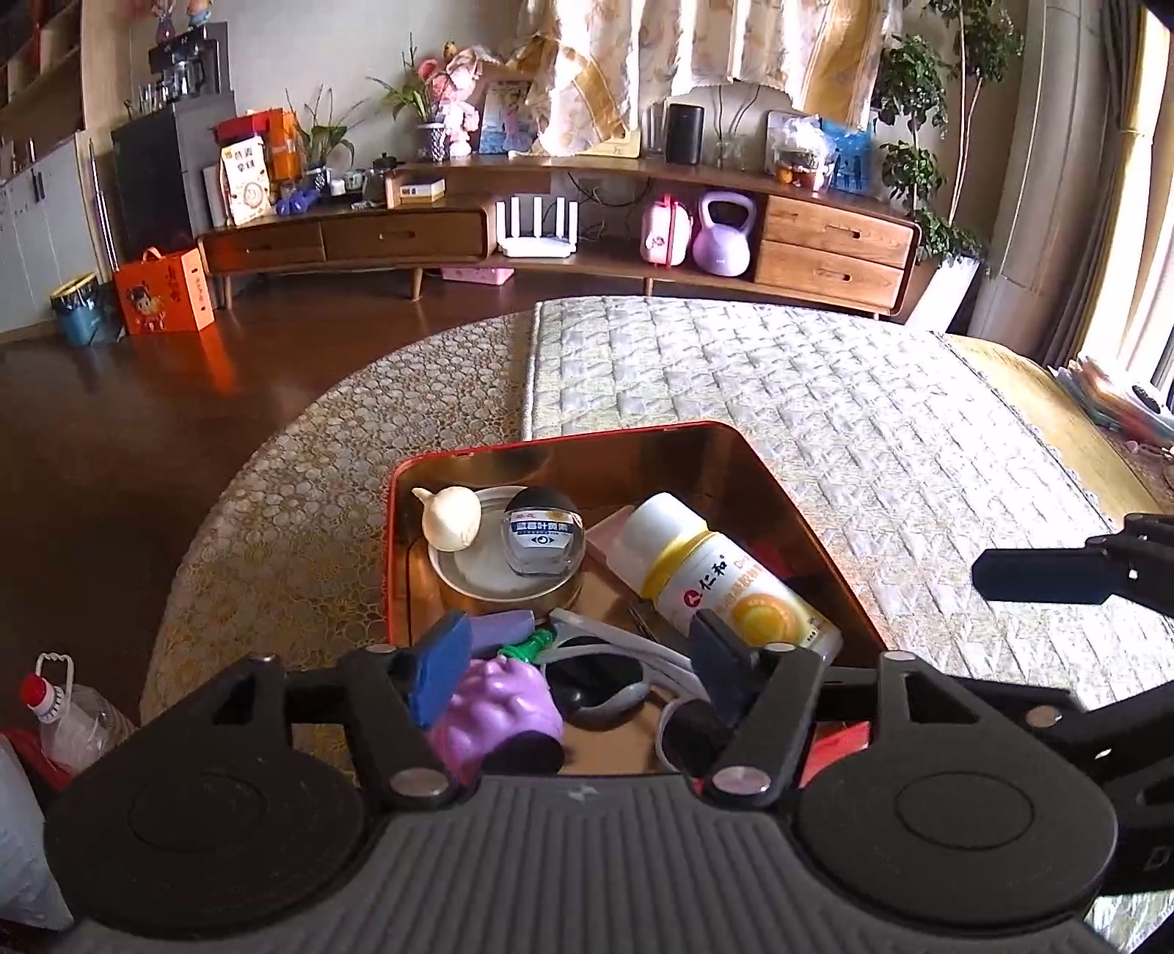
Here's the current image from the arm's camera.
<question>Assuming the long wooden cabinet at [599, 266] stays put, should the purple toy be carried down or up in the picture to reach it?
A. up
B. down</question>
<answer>A</answer>
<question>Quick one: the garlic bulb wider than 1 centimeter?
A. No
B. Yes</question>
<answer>B</answer>
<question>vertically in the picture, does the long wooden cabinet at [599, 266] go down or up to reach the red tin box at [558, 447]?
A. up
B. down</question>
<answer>B</answer>
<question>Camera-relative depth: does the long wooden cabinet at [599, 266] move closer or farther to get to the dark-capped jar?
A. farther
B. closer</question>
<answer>B</answer>
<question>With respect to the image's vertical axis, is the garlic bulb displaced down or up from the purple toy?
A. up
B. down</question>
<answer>A</answer>
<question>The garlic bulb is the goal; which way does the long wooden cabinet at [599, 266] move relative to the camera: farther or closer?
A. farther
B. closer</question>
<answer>B</answer>
